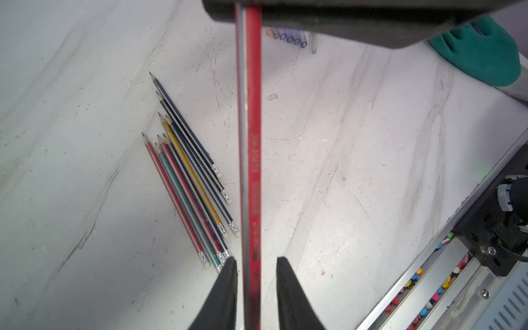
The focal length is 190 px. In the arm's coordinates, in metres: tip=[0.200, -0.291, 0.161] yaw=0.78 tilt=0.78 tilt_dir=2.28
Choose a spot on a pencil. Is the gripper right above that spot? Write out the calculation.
Pencil: at (197, 244)
Where the gripper would land: (259, 267)
Offset right in the image ≈ -0.067 m
Offset up in the image ≈ 0.000 m
Image right, in the arm's axes = (cos(yaw), sin(yaw)) = (cos(0.78), sin(0.78)) = (0.711, 0.703)
Image up, in the arm's axes = (-sin(yaw), cos(yaw)) = (-0.703, 0.711)
Move = offset right * image right + offset up * image up = -0.067 * (0.711, 0.703) + 0.000 * (-0.703, 0.711) = (-0.048, -0.047) m
New position = tip + move = (0.200, -0.291) + (-0.048, -0.047) = (0.152, -0.338) m
Distance to move = sqrt((-0.048)^2 + (-0.047)^2) = 0.067 m
Lined up (within 0.02 m)? 0.067 >= 0.02, so no
